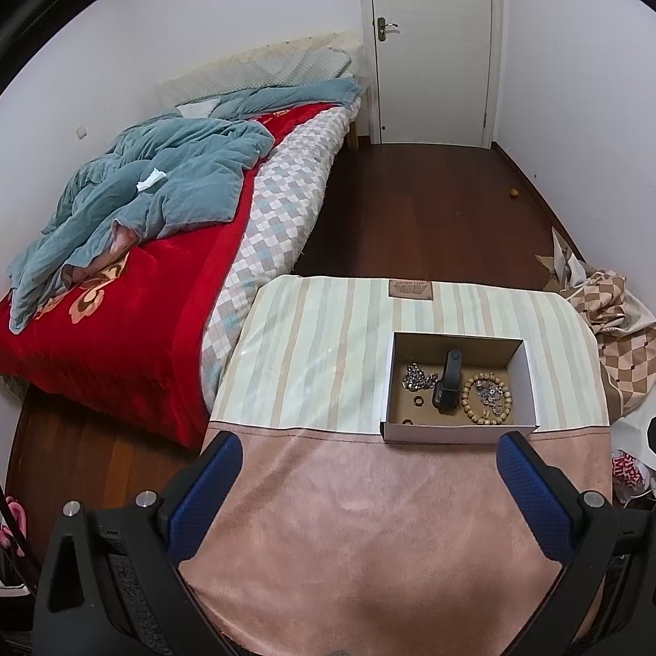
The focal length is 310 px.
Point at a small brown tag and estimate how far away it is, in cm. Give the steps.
Location: (419, 290)
Edge pixels: (388, 288), (432, 290)
Apparent span = sqrt((432 - 388)**2 + (290 - 288)**2) = 44 px
Physical span ~ 7.6 cm
Depth = focal length * physical span / apparent span = 310 * 7.6 / 44 = 53.5 cm
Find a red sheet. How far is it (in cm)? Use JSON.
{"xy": [127, 361], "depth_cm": 43.3}
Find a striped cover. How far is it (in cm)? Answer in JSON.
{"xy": [310, 356], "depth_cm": 45.7}
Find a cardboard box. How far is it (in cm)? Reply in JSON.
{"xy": [497, 356], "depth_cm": 40.6}
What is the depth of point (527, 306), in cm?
48.6
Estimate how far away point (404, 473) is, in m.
0.356
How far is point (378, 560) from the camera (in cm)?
29.6
